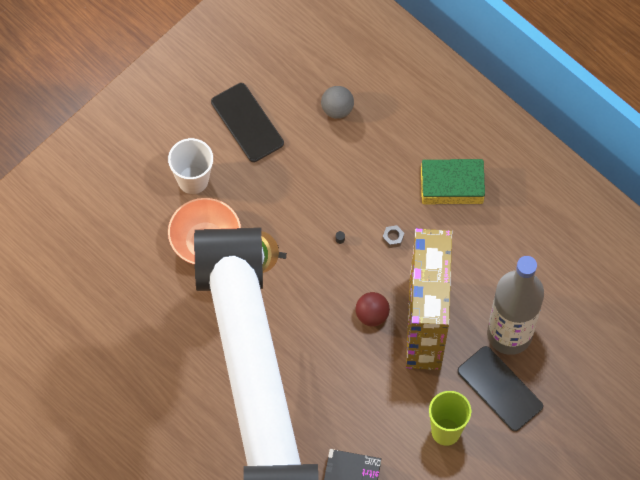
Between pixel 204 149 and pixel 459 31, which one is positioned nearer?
pixel 204 149

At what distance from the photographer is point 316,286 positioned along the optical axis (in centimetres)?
365.3

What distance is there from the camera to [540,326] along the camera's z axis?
3.629 meters

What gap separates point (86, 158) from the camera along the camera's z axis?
12.274 feet

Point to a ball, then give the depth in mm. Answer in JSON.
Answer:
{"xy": [337, 102], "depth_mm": 3726}

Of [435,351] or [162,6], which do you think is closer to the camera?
[435,351]

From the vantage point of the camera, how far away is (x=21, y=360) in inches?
141.69

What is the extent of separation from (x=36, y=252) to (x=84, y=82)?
3.058ft

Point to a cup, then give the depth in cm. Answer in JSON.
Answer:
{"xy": [191, 164], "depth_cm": 372.5}

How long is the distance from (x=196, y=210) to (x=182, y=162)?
0.090m

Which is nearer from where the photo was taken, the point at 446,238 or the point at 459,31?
the point at 446,238

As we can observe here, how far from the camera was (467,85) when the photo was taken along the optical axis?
380.0cm

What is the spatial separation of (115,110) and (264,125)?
10.23 inches

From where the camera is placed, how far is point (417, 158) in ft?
12.289

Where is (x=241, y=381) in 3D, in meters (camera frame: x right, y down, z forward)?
(-0.111, 0.200, 3.093)

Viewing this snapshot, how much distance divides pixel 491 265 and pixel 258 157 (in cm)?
43.9

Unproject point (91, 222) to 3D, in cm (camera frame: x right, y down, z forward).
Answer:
(-38.6, -3.0, 369.5)

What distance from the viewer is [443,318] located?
3.405 m

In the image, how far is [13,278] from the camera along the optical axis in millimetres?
3655
